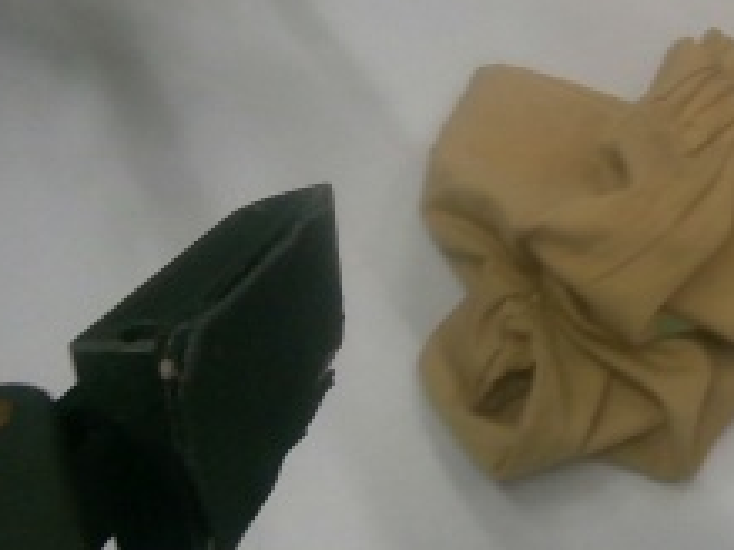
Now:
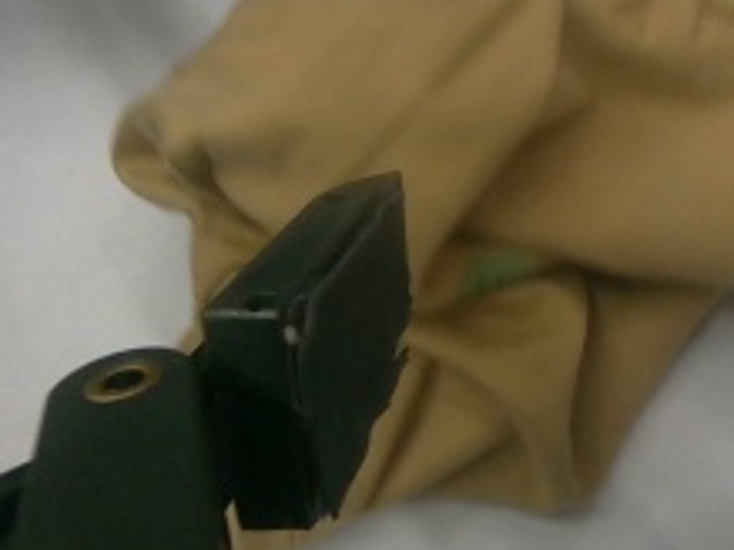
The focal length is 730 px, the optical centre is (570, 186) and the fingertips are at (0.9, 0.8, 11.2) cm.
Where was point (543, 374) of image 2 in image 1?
[688, 393]
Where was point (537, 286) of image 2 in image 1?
[682, 341]
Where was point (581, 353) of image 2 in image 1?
[707, 386]
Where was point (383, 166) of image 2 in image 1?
[640, 262]
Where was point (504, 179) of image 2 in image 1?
[691, 279]
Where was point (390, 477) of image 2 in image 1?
[591, 437]
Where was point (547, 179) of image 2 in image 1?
[704, 280]
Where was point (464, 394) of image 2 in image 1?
[631, 398]
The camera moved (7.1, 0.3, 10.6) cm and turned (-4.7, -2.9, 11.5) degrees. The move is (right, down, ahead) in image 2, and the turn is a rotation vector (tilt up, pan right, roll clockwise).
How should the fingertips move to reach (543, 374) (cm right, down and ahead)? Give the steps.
Match in image 1: (688, 393)
Lens distortion: small
Without the rotation = (688, 393) rotated by (4.7, 2.9, -11.5) degrees = (756, 301)
Shift in x = 756 - 543 = 213 px
Pixels from centre = 756 - 570 = 186 px
Depth = (focal length * move right - pixels from centre * move ahead) / shift = (730 * 7.1 - 186 * 10.6) / 213 = (5183 - 1971.6) / 213 = 3211.4 / 213 = 15.1 cm
Right of the camera = (x - centre x) * depth / focal length = (543 - 570) * 15.1 / 730 = -0.6 cm
Down from the camera = (y - centre y) * depth / focal length = (374 - 186) * 15.1 / 730 = 3.9 cm
Offset = (right, down, depth) - fingertips = (-0.6, 3.9, 15.1) - (0.9, 0.8, 11.2) = (-1.5, 3.1, 3.9) cm
Between the fingers? no
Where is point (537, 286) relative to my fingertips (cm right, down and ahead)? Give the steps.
Match in image 1: (682, 341)
Lens distortion: small
Without the rotation = (682, 341) rotated by (4.7, 2.9, -11.5) degrees = (741, 252)
Shift in x = 741 - 537 = 204 px
Pixels from centre = 741 - 570 = 171 px
Depth = (focal length * move right - pixels from centre * move ahead) / shift = (730 * 7.1 - 171 * 10.6) / 204 = (5183 - 1812.6) / 204 = 3370.4 / 204 = 16.5 cm
Right of the camera = (x - centre x) * depth / focal length = (537 - 570) * 16.5 / 730 = -0.7 cm
Down from the camera = (y - centre y) * depth / focal length = (286 - 186) * 16.5 / 730 = 2.3 cm
Offset = (right, down, depth) - fingertips = (-0.7, 2.3, 16.5) - (0.9, 0.8, 11.2) = (-1.6, 1.5, 5.3) cm
Between the fingers? no
